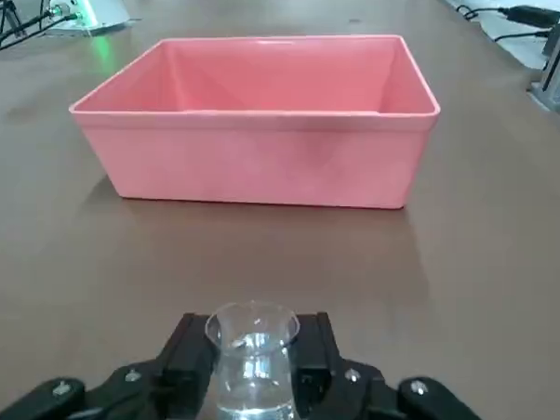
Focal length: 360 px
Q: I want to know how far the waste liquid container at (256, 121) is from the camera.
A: 297 mm
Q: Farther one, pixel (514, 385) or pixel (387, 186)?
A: Pixel (387, 186)
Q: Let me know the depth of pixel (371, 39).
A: 463 mm
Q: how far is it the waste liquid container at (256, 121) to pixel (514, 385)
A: 257 mm
